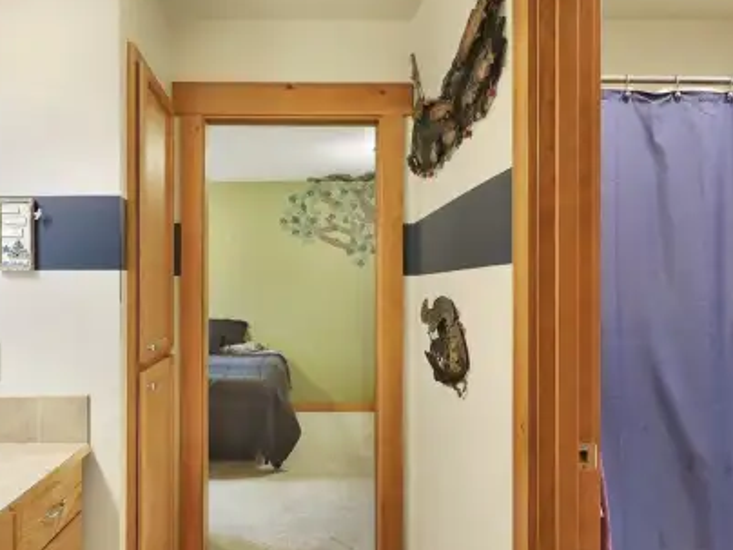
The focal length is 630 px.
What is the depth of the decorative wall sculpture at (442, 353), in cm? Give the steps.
Endpoints: (442, 295), (460, 398)
Actual size ~ 36.3 cm
Size in pixels = sqrt((460 - 442)**2 + (398 - 295)**2) = 105 px
Depth = focal length * actual size / size in pixels = 630 * 36.3 / 105 = 217.8 cm
